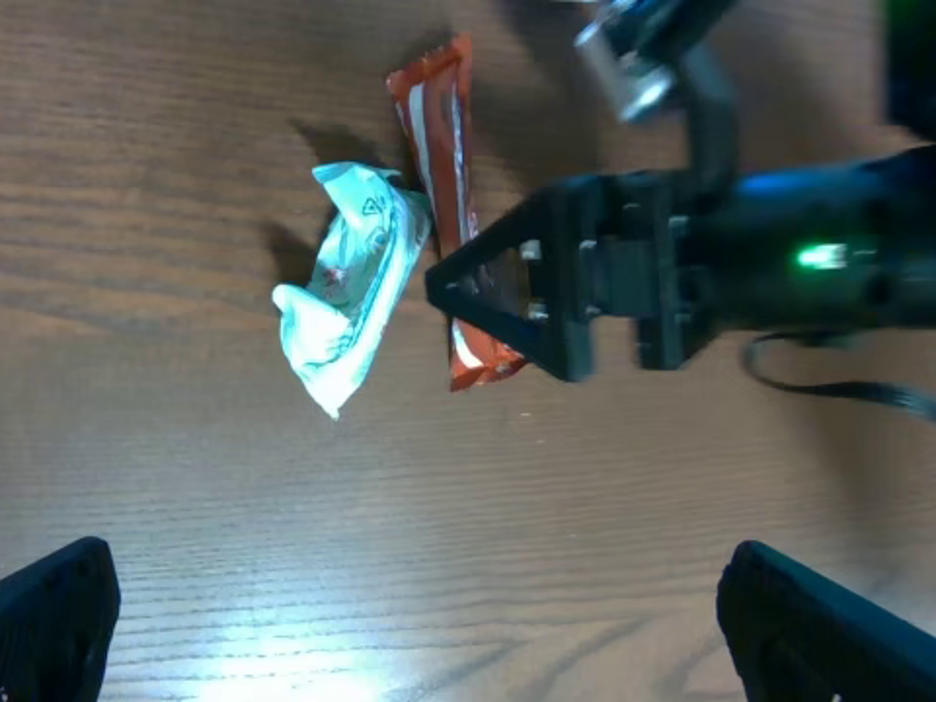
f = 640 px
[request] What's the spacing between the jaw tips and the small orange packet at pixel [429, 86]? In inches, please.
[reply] 10.9 inches
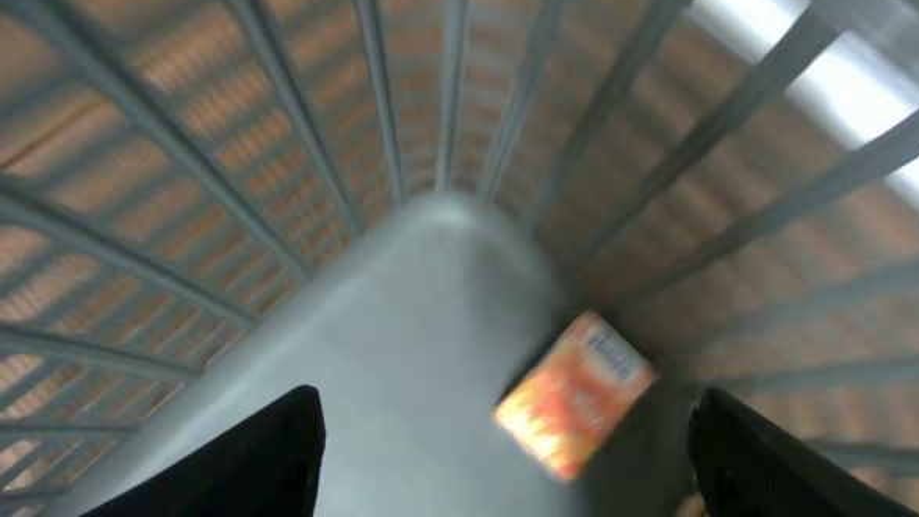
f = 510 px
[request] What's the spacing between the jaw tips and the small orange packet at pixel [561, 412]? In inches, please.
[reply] 7.0 inches
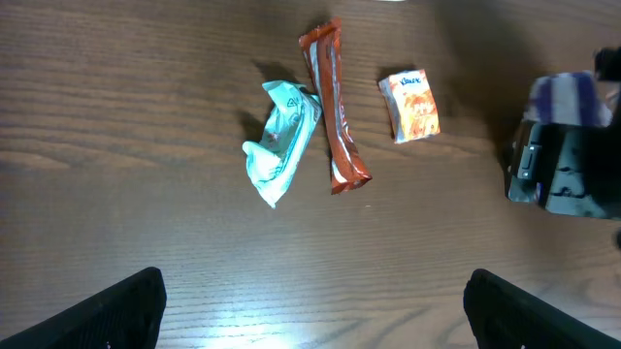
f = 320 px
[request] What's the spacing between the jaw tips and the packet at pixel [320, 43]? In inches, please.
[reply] 10.8 inches
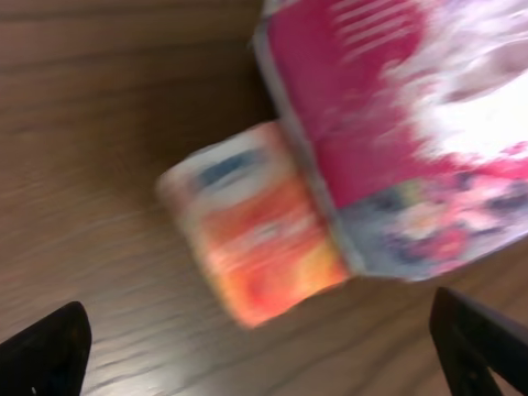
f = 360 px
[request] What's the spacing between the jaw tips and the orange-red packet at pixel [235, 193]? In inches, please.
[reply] 2.2 inches
